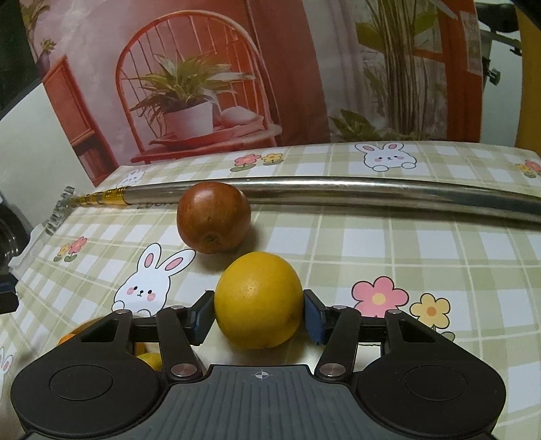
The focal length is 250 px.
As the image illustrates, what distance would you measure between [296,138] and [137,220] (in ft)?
1.31

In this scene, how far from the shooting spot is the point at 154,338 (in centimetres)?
8.2

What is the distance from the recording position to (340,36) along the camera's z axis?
356 millimetres

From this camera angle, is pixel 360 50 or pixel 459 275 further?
pixel 360 50

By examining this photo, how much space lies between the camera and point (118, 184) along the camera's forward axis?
1.501 feet

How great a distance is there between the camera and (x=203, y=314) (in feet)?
0.35

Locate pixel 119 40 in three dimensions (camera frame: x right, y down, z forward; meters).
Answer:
(-0.348, -0.489, 0.411)

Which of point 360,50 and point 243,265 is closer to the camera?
point 243,265

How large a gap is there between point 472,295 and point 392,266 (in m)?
0.07

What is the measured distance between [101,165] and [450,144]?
93.5 centimetres

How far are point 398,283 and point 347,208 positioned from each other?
3.67 inches

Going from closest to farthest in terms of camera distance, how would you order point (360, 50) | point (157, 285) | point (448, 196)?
point (448, 196)
point (157, 285)
point (360, 50)

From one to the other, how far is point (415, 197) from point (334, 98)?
0.38 metres

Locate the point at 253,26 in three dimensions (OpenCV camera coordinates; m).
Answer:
(-0.013, -0.421, 0.378)

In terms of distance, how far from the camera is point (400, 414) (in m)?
0.04

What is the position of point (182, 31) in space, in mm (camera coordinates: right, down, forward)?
(-169, -447, 398)

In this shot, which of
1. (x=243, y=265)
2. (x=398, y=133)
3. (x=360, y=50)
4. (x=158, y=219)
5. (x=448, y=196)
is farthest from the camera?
(x=398, y=133)

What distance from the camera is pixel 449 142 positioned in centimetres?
28.0

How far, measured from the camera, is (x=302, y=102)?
1.595ft

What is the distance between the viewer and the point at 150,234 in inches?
11.23

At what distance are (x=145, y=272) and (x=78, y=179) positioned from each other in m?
1.13

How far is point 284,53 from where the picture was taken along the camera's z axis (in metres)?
0.41
